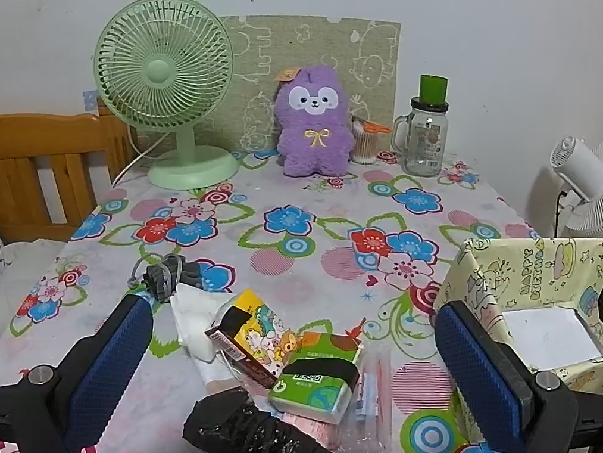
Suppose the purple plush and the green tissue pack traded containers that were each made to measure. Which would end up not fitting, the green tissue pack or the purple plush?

the purple plush

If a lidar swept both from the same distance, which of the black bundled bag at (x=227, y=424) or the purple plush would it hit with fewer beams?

the black bundled bag

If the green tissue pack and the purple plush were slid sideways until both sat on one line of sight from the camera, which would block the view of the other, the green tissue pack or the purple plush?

the green tissue pack

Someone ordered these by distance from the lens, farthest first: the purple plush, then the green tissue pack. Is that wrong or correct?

correct

